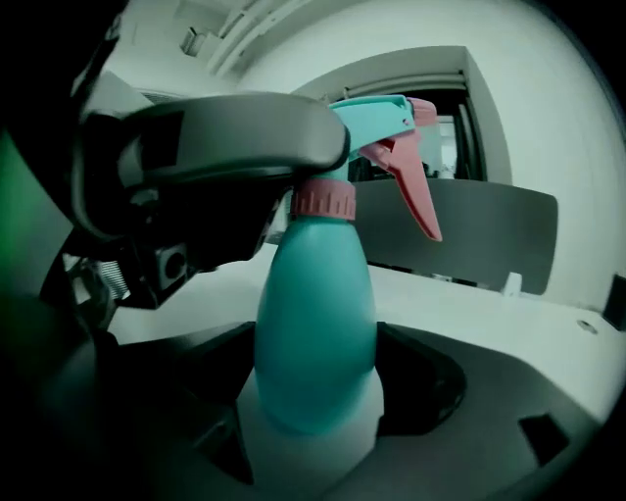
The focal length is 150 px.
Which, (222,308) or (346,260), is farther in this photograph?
(222,308)

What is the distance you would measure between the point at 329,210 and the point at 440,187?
36.4 centimetres

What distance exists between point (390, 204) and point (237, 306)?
41.3cm

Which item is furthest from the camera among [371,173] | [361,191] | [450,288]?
[371,173]

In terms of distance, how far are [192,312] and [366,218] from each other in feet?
1.483

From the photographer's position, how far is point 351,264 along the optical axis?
0.268 feet

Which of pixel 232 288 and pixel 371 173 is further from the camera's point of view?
pixel 371 173

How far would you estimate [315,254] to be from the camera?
77 millimetres

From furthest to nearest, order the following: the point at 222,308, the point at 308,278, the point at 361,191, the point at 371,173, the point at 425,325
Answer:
the point at 371,173 > the point at 361,191 > the point at 222,308 > the point at 425,325 > the point at 308,278

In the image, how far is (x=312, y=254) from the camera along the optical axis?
7.7 centimetres

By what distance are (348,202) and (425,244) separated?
350 millimetres

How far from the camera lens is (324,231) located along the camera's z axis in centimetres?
8.0

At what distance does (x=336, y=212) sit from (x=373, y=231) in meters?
0.363

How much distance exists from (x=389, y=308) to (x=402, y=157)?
0.220 metres

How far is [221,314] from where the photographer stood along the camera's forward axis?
0.190m

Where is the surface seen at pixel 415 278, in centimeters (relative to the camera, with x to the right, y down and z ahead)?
(26.3, 7.2, 33.1)

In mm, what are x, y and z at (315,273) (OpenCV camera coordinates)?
(1, 12, 75)

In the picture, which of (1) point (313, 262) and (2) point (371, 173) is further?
(2) point (371, 173)

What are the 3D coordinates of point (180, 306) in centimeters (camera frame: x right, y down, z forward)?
(-22.1, 9.3, 19.0)

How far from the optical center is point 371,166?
0.971 metres

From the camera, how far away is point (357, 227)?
43.7 centimetres

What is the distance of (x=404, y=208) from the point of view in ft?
1.100

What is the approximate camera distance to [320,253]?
3.06 inches
